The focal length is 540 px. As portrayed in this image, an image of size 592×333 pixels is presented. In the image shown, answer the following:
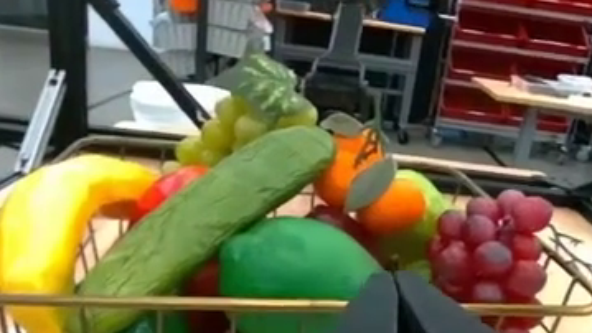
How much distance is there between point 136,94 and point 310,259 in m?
2.35

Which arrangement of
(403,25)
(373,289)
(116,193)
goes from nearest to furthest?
1. (373,289)
2. (116,193)
3. (403,25)

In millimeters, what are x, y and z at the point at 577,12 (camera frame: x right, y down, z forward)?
(2225, -1215, 4107)

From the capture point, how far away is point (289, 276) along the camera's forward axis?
220 millimetres

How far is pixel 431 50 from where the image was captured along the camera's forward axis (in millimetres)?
4360

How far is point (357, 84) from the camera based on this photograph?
71.3 centimetres

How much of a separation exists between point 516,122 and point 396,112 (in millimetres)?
1019

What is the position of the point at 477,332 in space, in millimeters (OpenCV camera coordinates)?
(26, 24, 73)

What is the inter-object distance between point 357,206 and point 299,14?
4.08 m

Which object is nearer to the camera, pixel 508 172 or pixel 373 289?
pixel 373 289

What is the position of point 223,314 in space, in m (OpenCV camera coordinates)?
(-0.031, 0.064, 0.229)

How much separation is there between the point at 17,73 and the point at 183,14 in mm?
2787

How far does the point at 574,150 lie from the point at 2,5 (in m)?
5.62

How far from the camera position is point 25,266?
220 millimetres

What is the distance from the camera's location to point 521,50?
13.732 ft

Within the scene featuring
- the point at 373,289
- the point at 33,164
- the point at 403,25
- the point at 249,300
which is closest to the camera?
the point at 373,289

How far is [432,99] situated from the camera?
174.67 inches

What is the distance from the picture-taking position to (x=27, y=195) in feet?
0.80

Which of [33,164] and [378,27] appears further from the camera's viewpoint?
[378,27]

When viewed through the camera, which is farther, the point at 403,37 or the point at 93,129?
the point at 403,37

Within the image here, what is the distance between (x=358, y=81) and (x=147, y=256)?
534 millimetres

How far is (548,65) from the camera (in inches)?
167.07

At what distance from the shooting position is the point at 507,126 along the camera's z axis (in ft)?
14.51
